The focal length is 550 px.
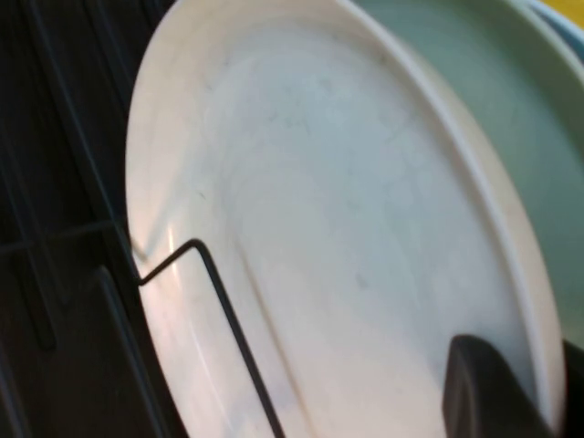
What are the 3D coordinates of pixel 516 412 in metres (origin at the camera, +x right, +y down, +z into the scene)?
(0.035, 0.029, 0.084)

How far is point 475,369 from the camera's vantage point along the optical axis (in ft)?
0.321

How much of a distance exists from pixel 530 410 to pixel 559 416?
0.058 ft

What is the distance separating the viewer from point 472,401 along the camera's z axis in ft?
0.293

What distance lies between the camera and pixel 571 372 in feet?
0.323

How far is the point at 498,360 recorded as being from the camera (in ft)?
0.332

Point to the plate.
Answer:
[310, 236]

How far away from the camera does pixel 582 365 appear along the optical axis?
0.099m

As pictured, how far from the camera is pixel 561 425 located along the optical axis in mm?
98

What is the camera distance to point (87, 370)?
0.815 feet

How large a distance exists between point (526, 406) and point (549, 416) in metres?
0.017

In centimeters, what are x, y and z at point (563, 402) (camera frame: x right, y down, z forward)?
(4.9, 3.2, 9.9)

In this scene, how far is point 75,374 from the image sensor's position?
0.246 metres
